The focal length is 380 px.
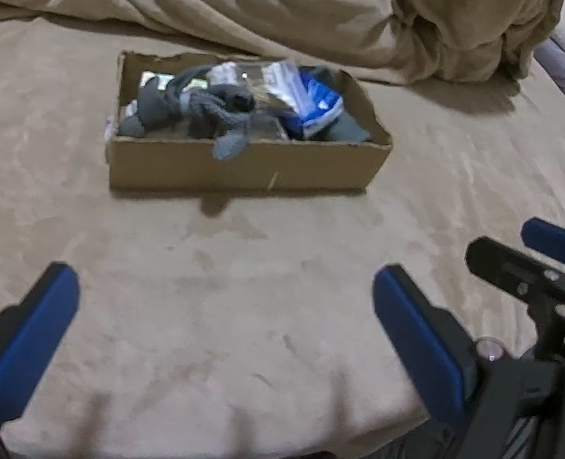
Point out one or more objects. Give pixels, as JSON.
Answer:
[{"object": "shallow cardboard box", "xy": [245, 163]}]

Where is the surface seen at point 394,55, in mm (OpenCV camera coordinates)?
(188, -267, 545)

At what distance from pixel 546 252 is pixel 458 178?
0.992 ft

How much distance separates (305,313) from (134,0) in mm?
422

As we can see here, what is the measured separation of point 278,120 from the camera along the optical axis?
1.106ft

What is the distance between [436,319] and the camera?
0.094 meters

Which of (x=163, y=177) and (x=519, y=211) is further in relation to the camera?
(x=519, y=211)

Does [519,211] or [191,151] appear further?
[519,211]

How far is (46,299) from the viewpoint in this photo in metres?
0.090

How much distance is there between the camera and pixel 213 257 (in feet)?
0.999

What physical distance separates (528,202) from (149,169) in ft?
1.781

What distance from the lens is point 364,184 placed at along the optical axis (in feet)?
1.274

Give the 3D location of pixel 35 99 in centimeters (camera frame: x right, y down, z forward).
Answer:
(-26.0, -13.1, 32.7)

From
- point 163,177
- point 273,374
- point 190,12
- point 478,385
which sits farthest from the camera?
point 190,12

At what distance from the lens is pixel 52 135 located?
0.312 metres

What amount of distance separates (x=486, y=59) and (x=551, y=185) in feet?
0.922

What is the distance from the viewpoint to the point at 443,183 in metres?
0.457

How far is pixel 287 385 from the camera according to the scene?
10.91 inches
